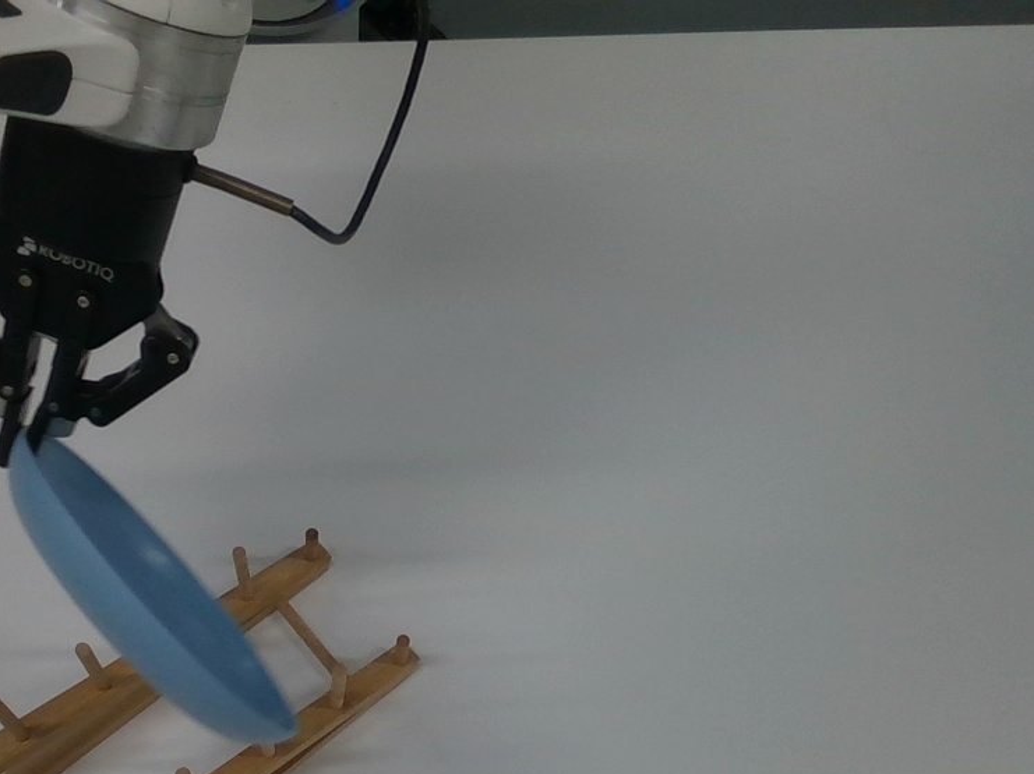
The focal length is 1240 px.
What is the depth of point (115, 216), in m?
0.497
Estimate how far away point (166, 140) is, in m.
0.481
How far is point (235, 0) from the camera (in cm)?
46.5
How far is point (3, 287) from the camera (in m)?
0.538
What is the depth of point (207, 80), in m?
0.476
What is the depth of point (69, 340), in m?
0.544
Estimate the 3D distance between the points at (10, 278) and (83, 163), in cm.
7.1
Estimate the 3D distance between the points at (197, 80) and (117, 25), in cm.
3.6
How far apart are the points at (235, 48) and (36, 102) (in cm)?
8.1
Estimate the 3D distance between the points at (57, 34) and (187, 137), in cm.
6.6
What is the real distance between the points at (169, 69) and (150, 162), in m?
0.045
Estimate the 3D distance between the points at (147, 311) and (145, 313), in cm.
0.1
